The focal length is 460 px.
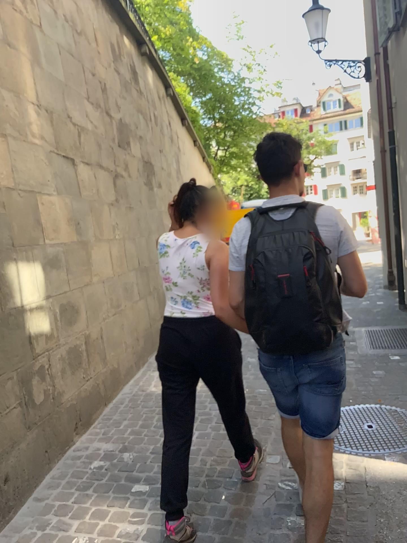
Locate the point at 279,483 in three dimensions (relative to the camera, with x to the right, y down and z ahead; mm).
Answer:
(413, 1168, 2496)

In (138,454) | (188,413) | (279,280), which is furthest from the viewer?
(138,454)

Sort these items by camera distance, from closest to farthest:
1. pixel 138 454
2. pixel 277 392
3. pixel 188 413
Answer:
pixel 277 392
pixel 188 413
pixel 138 454

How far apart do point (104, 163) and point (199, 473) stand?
9.87ft

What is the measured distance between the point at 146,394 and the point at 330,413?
2.47m

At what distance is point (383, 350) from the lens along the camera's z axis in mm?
4516

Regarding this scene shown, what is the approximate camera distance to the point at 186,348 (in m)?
2.07

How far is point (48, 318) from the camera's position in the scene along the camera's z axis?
3004mm

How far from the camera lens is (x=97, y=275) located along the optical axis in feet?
12.9

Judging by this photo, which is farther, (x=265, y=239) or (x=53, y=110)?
(x=53, y=110)

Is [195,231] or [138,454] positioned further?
[138,454]

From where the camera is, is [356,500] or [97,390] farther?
[97,390]

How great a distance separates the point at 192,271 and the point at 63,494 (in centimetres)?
151

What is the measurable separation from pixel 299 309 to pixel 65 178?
2540mm

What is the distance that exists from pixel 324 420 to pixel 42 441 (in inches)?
71.5

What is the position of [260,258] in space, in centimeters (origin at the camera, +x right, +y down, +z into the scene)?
(20, -4, 162)

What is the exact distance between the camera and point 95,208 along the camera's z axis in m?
4.07

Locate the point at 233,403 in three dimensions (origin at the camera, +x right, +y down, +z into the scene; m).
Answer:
(0.14, 0.66, 2.26)

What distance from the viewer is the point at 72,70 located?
4.00 metres

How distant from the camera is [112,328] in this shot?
4219 mm

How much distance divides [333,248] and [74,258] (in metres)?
2.31

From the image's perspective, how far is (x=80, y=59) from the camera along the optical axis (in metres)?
4.29

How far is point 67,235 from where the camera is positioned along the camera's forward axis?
11.2 ft
